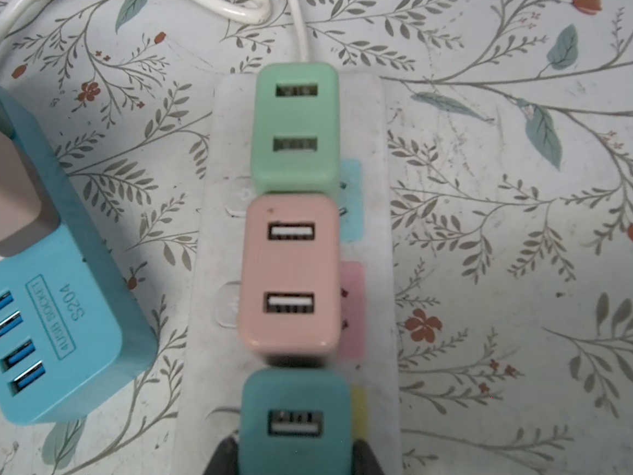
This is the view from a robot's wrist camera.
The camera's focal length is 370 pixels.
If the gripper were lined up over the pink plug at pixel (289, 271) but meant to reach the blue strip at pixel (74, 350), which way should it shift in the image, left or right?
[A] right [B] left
B
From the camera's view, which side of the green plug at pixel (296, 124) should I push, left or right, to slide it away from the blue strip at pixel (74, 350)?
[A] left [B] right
A
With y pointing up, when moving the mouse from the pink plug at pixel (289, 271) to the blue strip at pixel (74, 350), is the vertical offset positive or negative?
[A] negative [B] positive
A
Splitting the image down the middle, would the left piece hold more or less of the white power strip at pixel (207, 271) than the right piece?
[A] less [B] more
B
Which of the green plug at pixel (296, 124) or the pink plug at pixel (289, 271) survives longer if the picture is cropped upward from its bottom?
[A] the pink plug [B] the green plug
B
